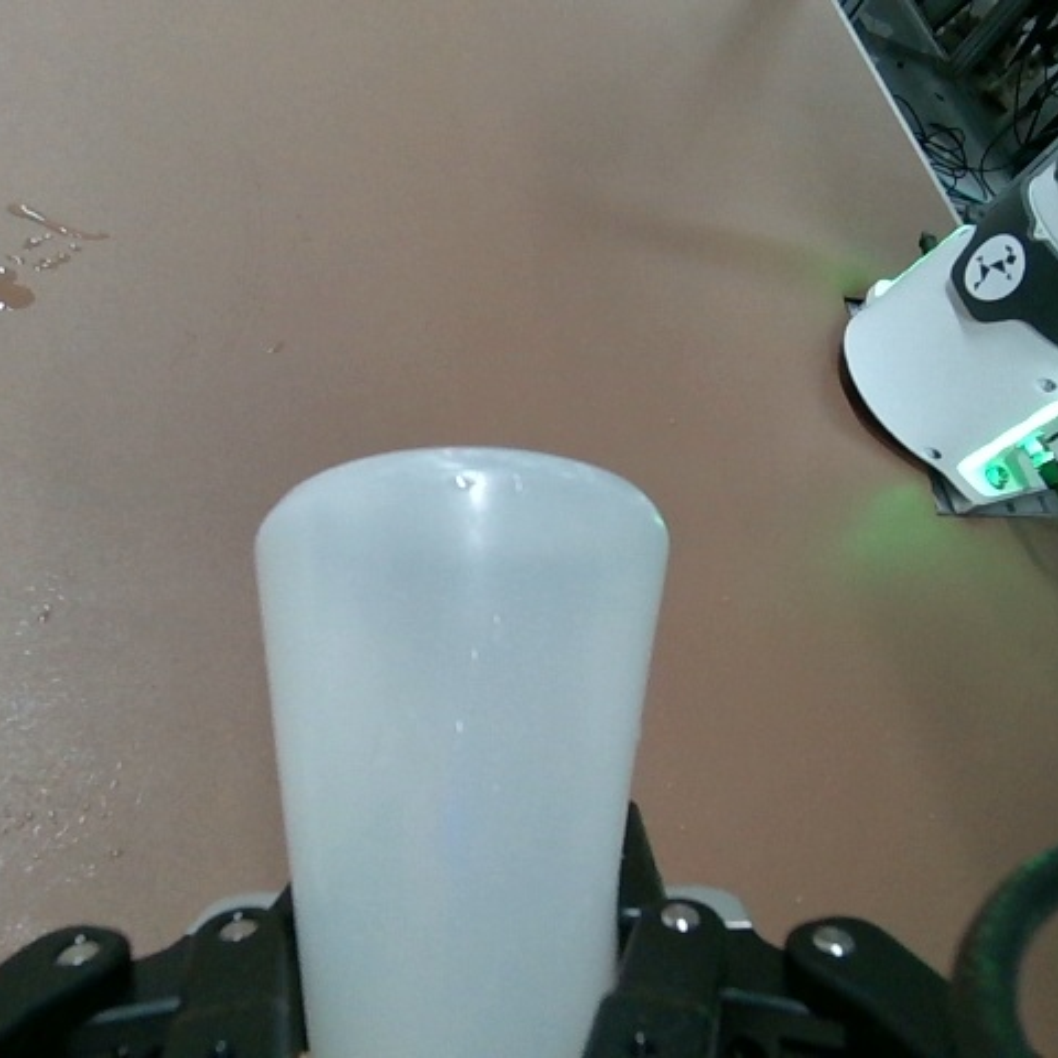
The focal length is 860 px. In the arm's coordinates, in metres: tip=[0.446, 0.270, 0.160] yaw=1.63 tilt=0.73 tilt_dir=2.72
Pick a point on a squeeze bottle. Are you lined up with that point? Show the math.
Squeeze bottle: pixel (461, 726)
Going straight down, the gripper lands at: (489, 842)
Offset right in the image ≈ -0.024 m
Offset up in the image ≈ 0.004 m
Image right, in the arm's axes = (cos(yaw), sin(yaw)) = (cos(1.63), sin(1.63)) = (-0.059, 0.998)
Image up, in the arm's axes = (-sin(yaw), cos(yaw)) = (-0.998, -0.059)
Move = offset right × image right + offset up × image up = -0.024 × (-0.059, 0.998) + 0.004 × (-0.998, -0.059) = (-0.003, -0.024) m
Goal = tip + move = (0.446, 0.270) + (-0.003, -0.024) = (0.443, 0.246) m
Distance to move = √((-0.003)² + (-0.024)²) = 0.024 m
Lined up (within 0.02 m)? 0.024 ≥ 0.02, so no
